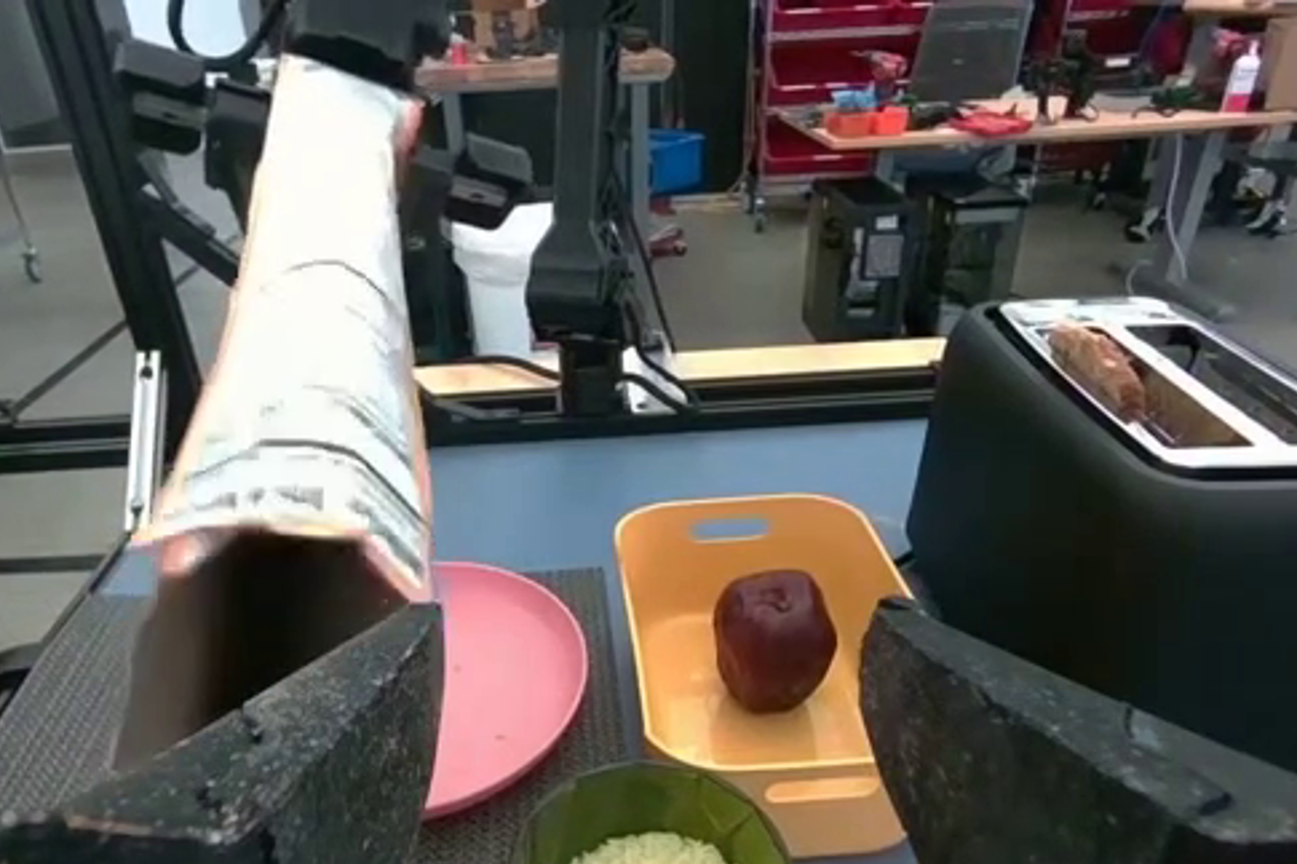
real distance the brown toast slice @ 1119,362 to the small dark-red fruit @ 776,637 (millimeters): 202
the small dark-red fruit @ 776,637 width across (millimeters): 60
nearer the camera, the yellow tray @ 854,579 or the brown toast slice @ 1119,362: brown toast slice
